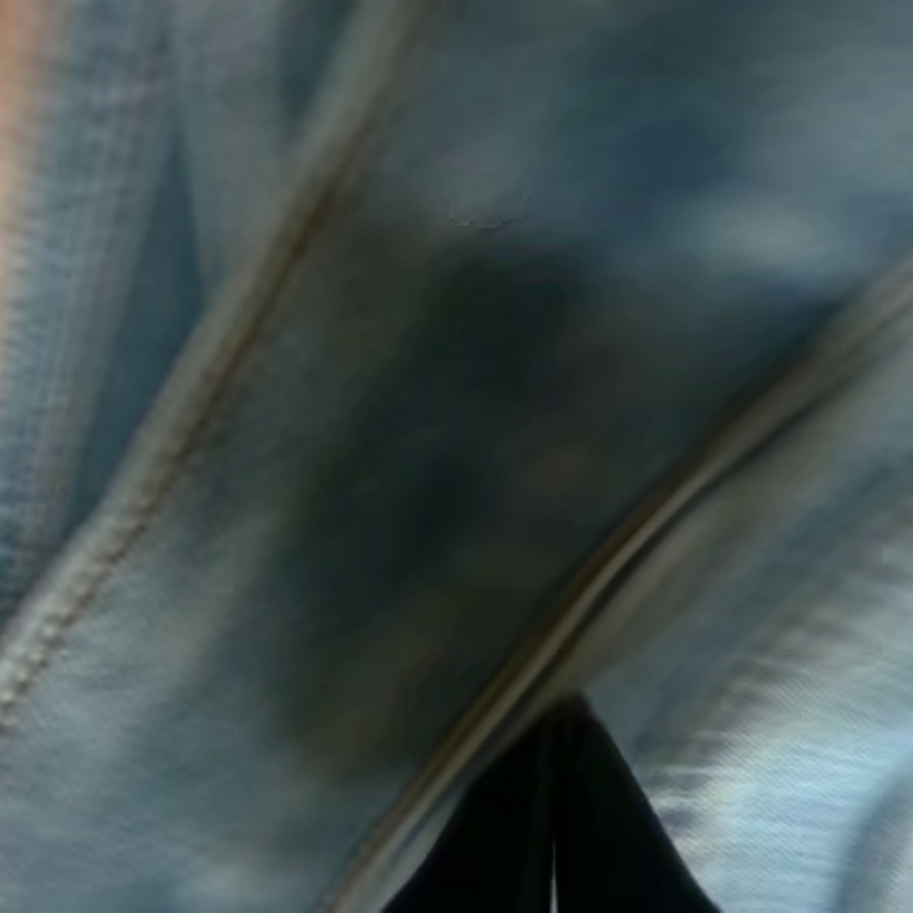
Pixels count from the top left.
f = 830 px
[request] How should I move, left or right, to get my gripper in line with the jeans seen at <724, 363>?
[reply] right
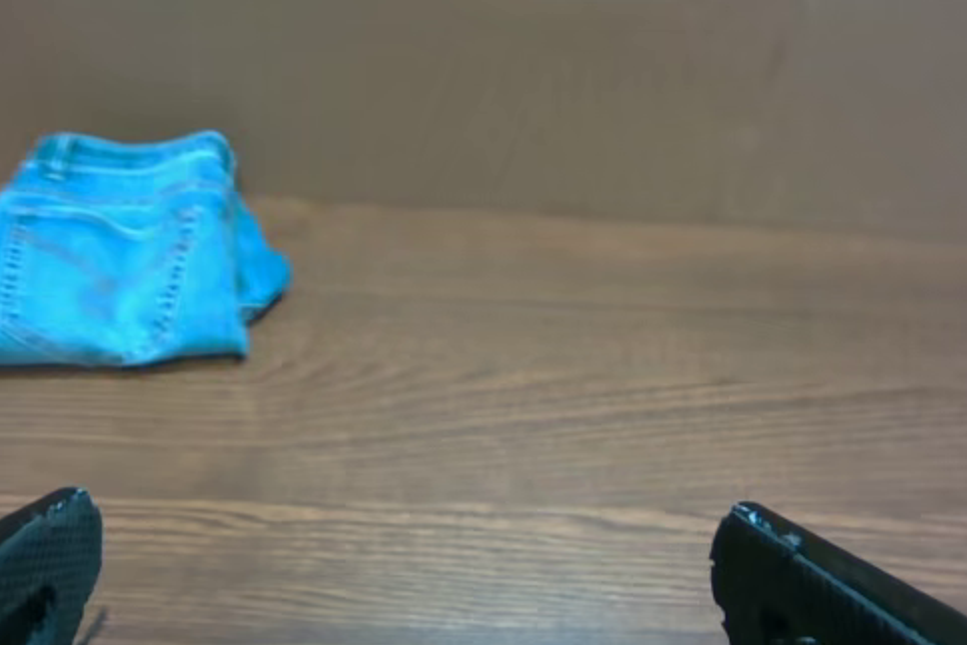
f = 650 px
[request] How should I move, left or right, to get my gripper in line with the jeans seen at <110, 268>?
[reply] left
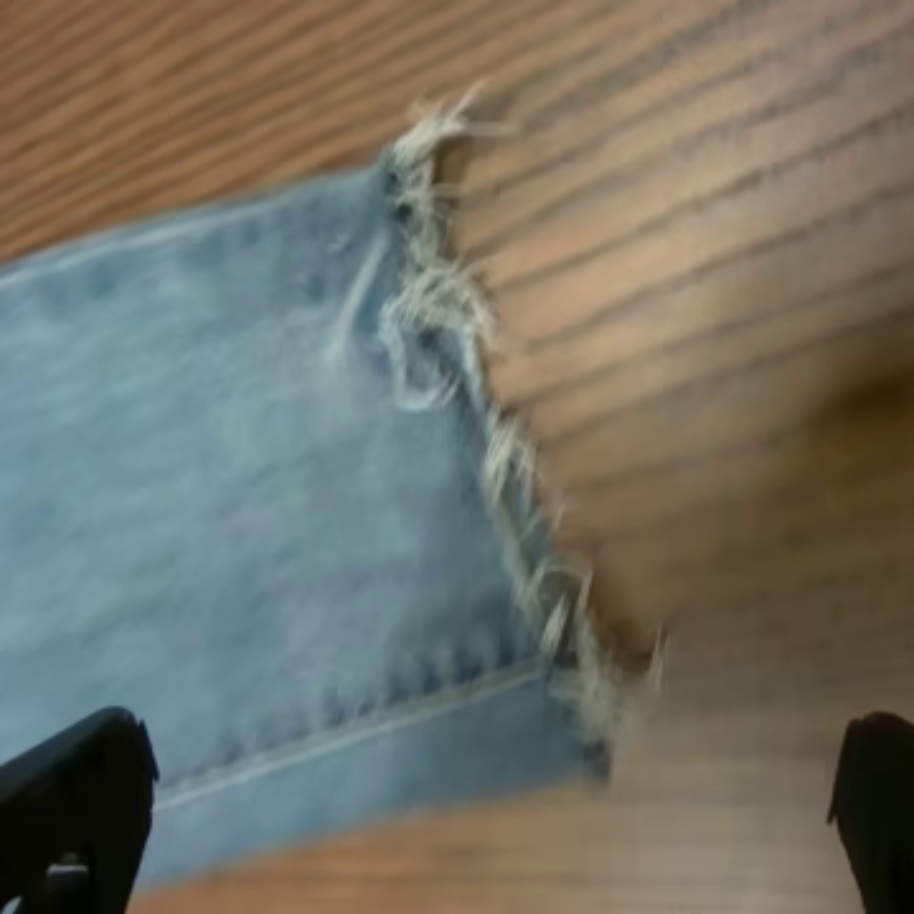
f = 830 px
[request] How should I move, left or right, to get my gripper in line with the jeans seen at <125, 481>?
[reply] left
